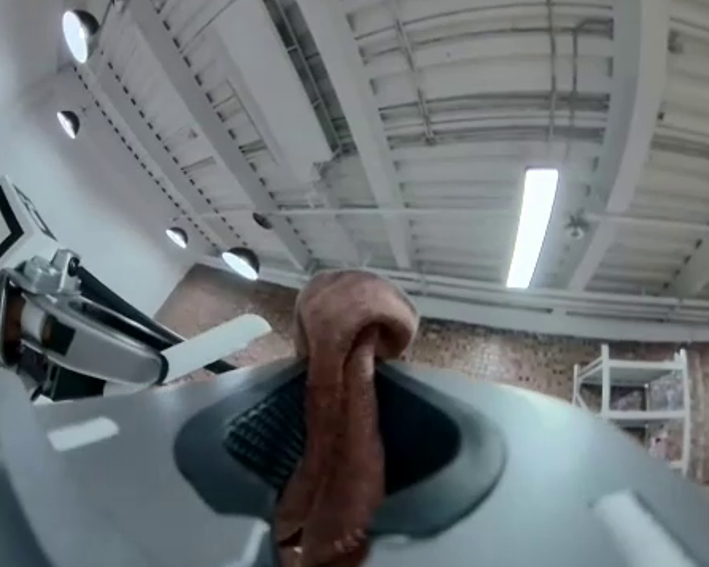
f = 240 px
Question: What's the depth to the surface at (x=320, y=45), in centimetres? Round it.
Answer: Depth: 110 cm.

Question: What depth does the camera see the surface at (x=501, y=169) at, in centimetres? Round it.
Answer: Depth: 168 cm.

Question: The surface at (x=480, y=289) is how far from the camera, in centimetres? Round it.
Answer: Around 253 cm.

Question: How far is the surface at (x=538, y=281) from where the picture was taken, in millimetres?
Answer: The camera is 2523 mm from the surface at (x=538, y=281).

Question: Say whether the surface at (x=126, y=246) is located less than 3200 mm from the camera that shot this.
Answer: No.

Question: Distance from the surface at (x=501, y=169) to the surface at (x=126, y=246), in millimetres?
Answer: About 6725 mm apart.

